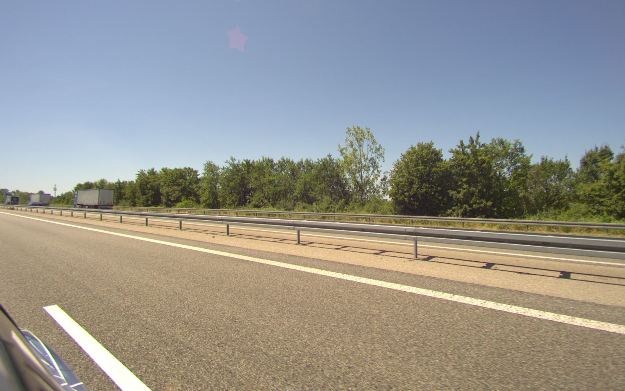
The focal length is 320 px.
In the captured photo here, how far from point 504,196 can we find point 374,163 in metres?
14.3

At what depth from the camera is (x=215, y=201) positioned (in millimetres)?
55509

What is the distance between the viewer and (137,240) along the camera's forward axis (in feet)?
39.3

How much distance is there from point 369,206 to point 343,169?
7219mm

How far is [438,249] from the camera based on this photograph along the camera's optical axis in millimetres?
9677

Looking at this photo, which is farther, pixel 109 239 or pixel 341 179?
pixel 341 179

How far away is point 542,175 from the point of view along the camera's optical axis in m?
25.4

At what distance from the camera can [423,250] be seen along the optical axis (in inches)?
364

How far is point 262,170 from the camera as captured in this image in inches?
1909

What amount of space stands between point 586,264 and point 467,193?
20.5m

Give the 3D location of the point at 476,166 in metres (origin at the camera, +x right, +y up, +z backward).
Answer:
(14.12, 2.32, -27.21)

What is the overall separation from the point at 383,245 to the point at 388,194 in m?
28.0

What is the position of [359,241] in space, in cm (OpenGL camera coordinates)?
(193, -169, -1203)

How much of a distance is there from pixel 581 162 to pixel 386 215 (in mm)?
16734

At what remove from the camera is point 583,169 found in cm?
2648

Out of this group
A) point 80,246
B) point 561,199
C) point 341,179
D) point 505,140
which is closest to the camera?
point 80,246

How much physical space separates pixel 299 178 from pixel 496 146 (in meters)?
23.9

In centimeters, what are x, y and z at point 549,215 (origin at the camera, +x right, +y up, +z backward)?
(1784, -151, -2396)

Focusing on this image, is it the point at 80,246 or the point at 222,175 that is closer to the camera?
the point at 80,246

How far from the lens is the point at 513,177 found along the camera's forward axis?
1208 inches

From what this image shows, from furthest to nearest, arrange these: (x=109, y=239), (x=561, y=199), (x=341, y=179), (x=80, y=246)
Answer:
(x=341, y=179), (x=561, y=199), (x=109, y=239), (x=80, y=246)

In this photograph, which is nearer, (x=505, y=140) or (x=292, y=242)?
(x=292, y=242)

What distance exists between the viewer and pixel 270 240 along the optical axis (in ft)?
38.5
